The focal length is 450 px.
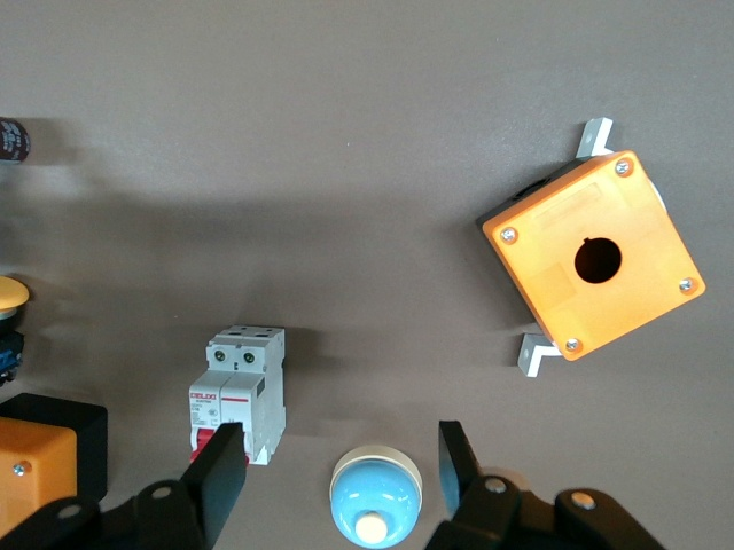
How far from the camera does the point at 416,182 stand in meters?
0.271

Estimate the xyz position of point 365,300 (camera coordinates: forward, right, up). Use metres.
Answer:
(0.288, -0.003, -0.015)

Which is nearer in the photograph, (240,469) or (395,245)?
(240,469)

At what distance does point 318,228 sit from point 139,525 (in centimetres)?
20.5

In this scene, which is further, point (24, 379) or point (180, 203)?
point (24, 379)

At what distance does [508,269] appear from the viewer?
22.3cm

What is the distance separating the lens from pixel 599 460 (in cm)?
29.3

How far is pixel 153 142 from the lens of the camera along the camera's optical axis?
0.283m

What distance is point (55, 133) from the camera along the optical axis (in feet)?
0.945

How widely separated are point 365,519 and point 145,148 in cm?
27.3

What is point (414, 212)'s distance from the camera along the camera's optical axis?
274 mm

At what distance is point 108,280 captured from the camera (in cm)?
30.5

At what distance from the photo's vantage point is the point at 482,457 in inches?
11.88

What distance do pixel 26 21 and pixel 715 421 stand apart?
19.75 inches

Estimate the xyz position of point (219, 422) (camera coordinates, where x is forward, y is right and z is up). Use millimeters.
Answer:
(242, -82, -80)

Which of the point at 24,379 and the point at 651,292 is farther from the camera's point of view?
the point at 24,379

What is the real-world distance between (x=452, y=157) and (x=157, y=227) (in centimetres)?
19.6

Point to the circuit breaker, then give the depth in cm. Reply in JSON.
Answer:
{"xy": [237, 395], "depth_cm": 23.9}
